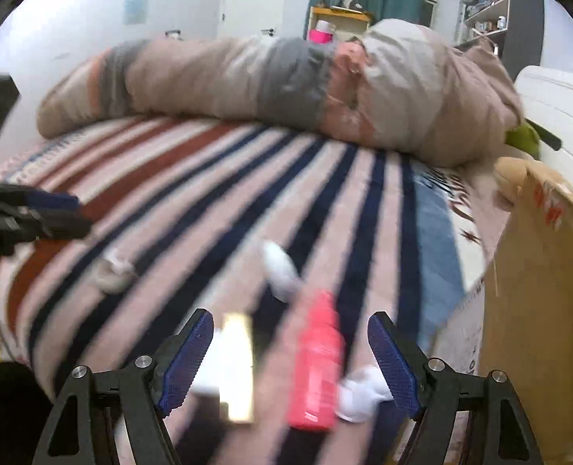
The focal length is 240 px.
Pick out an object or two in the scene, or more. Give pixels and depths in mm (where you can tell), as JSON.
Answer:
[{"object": "pink plastic bottle", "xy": [320, 356], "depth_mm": 151}, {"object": "brown cardboard box", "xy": [543, 336]}]

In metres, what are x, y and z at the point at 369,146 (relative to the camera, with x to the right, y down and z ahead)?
(0.194, -0.205, 0.532)

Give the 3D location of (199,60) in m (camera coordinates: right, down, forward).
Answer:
(-0.209, -0.423, 0.460)

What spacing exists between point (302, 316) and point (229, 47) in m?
0.61

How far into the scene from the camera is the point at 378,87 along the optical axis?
0.41 meters

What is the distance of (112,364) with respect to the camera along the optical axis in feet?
0.46

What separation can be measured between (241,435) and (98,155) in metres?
0.57

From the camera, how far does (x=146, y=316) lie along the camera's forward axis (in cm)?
18.0

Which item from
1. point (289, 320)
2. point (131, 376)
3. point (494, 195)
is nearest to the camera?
point (131, 376)

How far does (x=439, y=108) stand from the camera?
0.38 metres

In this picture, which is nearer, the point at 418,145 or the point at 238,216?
the point at 238,216

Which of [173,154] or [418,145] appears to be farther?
[418,145]

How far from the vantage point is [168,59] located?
46.3 centimetres

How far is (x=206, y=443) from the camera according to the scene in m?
0.11

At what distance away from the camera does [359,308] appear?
21.2 cm

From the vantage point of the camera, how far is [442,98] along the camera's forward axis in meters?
0.36

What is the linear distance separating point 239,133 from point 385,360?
52.9 cm

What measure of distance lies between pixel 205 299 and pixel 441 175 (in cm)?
57.0
